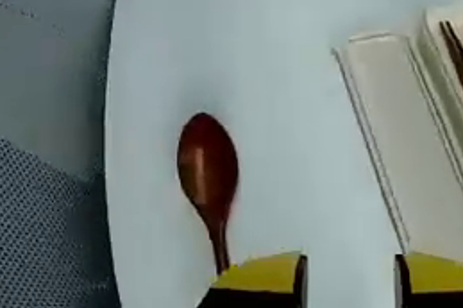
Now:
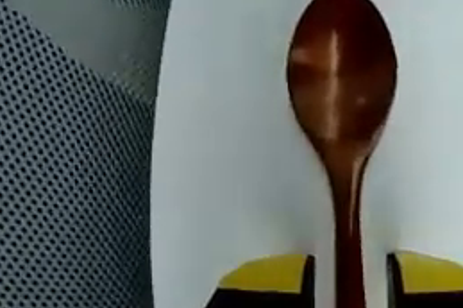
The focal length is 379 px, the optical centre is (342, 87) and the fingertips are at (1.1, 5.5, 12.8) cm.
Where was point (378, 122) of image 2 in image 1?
[230, 198]
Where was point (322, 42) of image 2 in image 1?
[195, 149]
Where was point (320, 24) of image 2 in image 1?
[193, 138]
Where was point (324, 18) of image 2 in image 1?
[195, 134]
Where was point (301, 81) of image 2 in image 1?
[185, 173]
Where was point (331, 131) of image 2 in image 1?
[203, 201]
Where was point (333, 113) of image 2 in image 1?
[205, 193]
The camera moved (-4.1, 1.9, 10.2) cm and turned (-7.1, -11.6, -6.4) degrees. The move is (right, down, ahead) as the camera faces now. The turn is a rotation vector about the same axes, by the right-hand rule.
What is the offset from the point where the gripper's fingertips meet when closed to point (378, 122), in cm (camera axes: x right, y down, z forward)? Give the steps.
Match in image 1: (230, 198)
Lens distortion: too large to triangulate
Estimated depth: about 13.6 cm
Right of the camera = (x - centre x) * depth / focal length = (378 - 342) * 13.6 / 379 = 1.3 cm
Down from the camera = (y - centre y) * depth / focal length = (122 - 87) * 13.6 / 379 = 1.3 cm
Offset = (right, down, depth) - fingertips = (1.3, 1.3, 13.6) - (1.1, 5.5, 12.8) = (0.2, -4.2, 0.8) cm
Would closing now pinch that exact spot? no
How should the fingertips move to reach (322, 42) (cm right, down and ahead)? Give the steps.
Match in image 1: (195, 149)
Lens distortion: too large to triangulate
Estimated depth: about 14.2 cm
Right of the camera = (x - centre x) * depth / focal length = (322 - 342) * 14.2 / 379 = -0.7 cm
Down from the camera = (y - centre y) * depth / focal length = (42 - 87) * 14.2 / 379 = -1.7 cm
Offset = (right, down, depth) - fingertips = (-0.7, -1.7, 14.2) - (1.1, 5.5, 12.8) = (-1.8, -7.2, 1.4) cm
Would closing now pinch that exact spot? no
